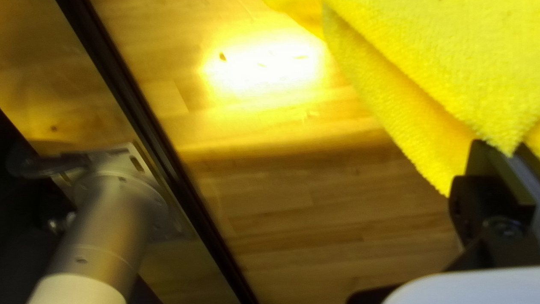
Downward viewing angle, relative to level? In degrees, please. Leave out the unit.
49

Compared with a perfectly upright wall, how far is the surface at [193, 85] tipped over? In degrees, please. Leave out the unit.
90

